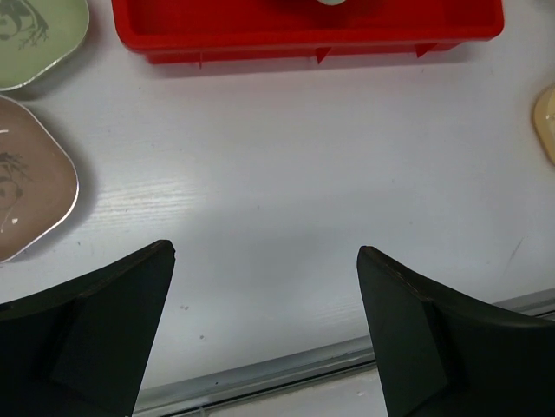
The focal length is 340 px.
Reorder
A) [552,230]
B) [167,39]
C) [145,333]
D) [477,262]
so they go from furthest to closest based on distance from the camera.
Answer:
[552,230]
[477,262]
[167,39]
[145,333]

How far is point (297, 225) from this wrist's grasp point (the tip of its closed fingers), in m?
0.272

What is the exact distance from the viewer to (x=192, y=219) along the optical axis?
39.0cm

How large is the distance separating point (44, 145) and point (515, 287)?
2.097 feet

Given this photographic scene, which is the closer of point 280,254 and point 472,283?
point 280,254

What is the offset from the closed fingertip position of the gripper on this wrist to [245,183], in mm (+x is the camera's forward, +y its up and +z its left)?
(256, 50, 31)

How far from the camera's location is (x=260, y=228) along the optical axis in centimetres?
40.9

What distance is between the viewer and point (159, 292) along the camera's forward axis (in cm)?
13.5

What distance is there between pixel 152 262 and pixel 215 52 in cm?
30.3

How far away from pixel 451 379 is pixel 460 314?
1.3 cm

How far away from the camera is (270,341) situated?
0.411 meters

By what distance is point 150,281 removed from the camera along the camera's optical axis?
0.410ft

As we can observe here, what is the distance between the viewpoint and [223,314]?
1.305 ft

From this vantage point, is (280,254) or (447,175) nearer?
(280,254)

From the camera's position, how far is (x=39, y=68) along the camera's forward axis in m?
0.352

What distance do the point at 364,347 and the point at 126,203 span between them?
1.127 feet

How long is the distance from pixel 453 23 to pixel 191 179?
0.405m

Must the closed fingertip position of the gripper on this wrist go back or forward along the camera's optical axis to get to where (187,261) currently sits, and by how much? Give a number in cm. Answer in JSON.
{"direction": "forward", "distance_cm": 23.9}

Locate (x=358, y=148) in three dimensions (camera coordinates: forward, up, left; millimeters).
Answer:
(441, 81, -105)

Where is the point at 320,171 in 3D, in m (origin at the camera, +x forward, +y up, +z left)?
(0.428, 0.050, -0.054)

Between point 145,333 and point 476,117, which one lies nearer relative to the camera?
point 145,333

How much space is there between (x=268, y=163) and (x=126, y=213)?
0.171 meters

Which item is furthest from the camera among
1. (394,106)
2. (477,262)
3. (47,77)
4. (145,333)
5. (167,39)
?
(477,262)

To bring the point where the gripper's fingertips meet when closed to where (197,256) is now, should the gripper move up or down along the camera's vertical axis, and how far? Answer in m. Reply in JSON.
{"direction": "down", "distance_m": 0.035}

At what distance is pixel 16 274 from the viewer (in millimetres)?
347

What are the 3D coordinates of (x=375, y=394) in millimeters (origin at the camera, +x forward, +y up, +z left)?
(436, -236, -126)

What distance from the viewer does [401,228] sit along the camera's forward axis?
0.455 m
